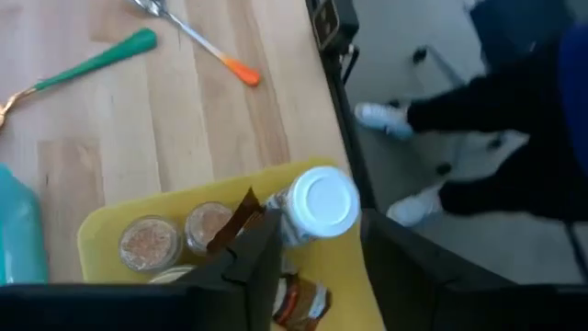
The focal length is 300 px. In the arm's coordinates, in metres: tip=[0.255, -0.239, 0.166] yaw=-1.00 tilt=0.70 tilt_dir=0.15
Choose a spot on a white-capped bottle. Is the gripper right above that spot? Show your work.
White-capped bottle: at (316, 206)
Going straight down, the gripper lands at: (244, 240)
Offset right in the image ≈ 0.025 m
Offset up in the image ≈ 0.016 m
Image right, in the arm's axes = (cos(yaw), sin(yaw)) = (cos(-1.00), sin(-1.00)) = (0.540, -0.841)
Image up, in the arm's axes = (-sin(yaw), cos(yaw)) = (0.841, 0.540)
Move = offset right · image right + offset up · image up = 0.025 · (0.540, -0.841) + 0.016 · (0.841, 0.540) = (0.027, -0.012) m
Goal = tip + move = (0.255, -0.239) + (0.027, -0.012) = (0.282, -0.251) m
Distance to move = √(0.027² + (-0.012)²) = 0.030 m
Lined up (within 0.02 m)? 0.030 ≥ 0.02, so no
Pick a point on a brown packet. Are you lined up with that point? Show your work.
Brown packet: at (241, 213)
Going straight down, the gripper lands at: (244, 240)
Offset right in the image ≈ -0.014 m
Offset up in the image ≈ 0.016 m
Image right, in the arm's axes = (cos(yaw), sin(yaw)) = (cos(-1.00), sin(-1.00)) = (0.540, -0.841)
Image up, in the arm's axes = (-sin(yaw), cos(yaw)) = (0.841, 0.540)
Move = offset right · image right + offset up · image up = -0.014 · (0.540, -0.841) + 0.016 · (0.841, 0.540) = (0.006, 0.020) m
Goal = tip + move = (0.255, -0.239) + (0.006, 0.020) = (0.261, -0.219) m
Distance to move = √(0.006² + 0.020²) = 0.021 m
Lined up (within 0.02 m)? 0.021 ≥ 0.02, so no
